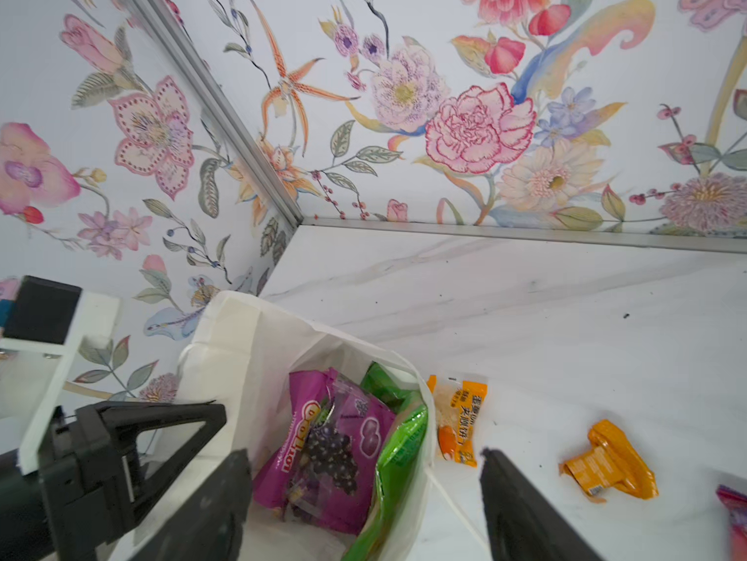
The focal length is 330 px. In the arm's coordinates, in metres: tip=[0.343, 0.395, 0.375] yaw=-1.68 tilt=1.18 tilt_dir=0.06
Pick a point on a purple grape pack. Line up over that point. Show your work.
Purple grape pack: at (331, 449)
Going straight down, the gripper lands at: (480, 538)
Error right in the image ~ -0.107 m
Error up in the image ~ 0.060 m
Image right, in the arm's axes = (cos(yaw), sin(yaw)) = (cos(-1.68), sin(-1.68)) = (-0.109, -0.994)
Image up, in the arm's axes = (-sin(yaw), cos(yaw)) = (0.994, -0.109)
Move = error right * image right + error up * image up = -0.107 * (-0.109, -0.994) + 0.060 * (0.994, -0.109) = (0.071, 0.100) m
Goal = tip + move = (0.343, 0.395) + (0.071, 0.100) = (0.414, 0.495) m
Length of the move = sqrt(0.071**2 + 0.100**2) = 0.123 m
Already lined up (within 0.02 m)? 0.123 >= 0.02, so no
